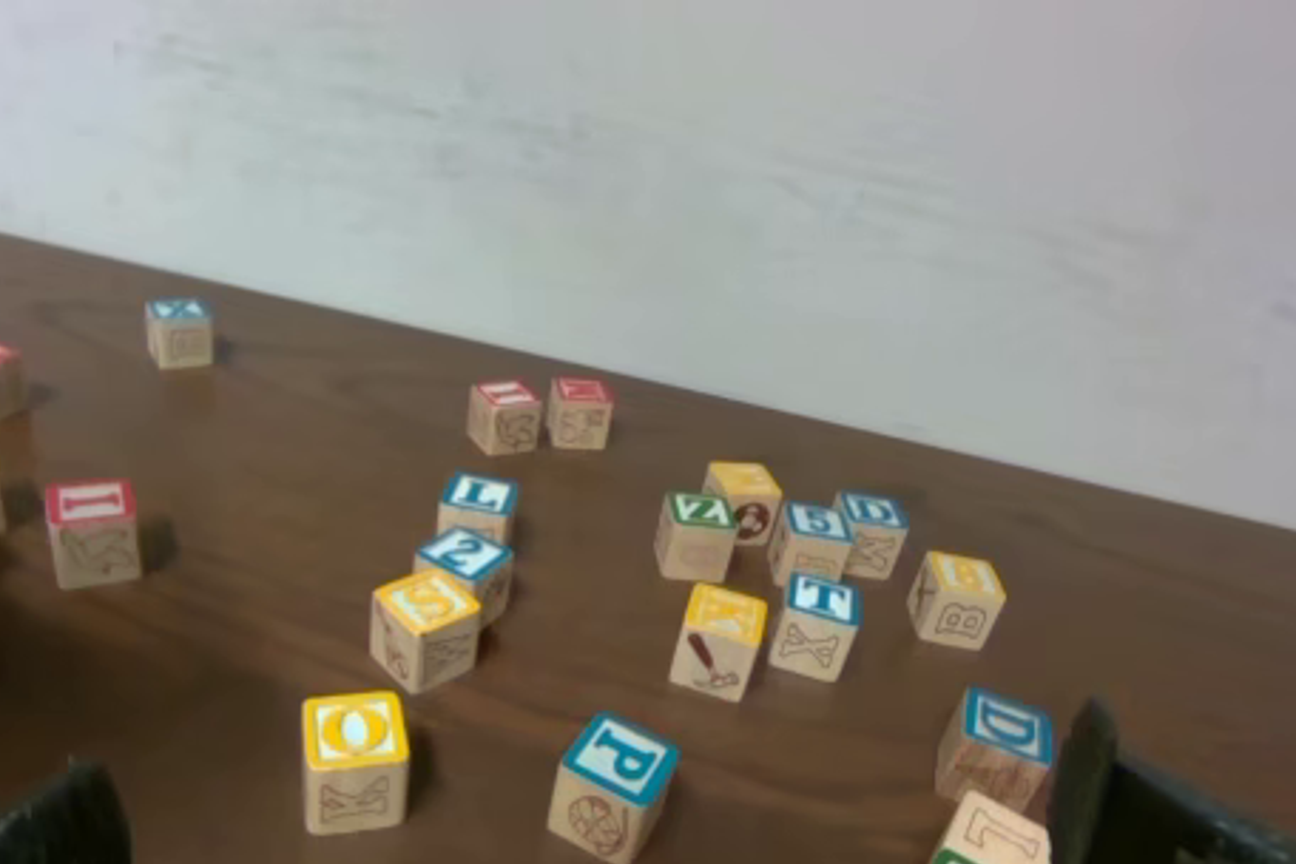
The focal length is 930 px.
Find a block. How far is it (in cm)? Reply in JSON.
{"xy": [621, 763], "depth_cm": 28.3}
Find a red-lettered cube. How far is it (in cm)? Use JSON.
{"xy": [95, 544], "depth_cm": 35.1}
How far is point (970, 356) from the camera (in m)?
0.577
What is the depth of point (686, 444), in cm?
55.2
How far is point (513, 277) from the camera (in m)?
0.611
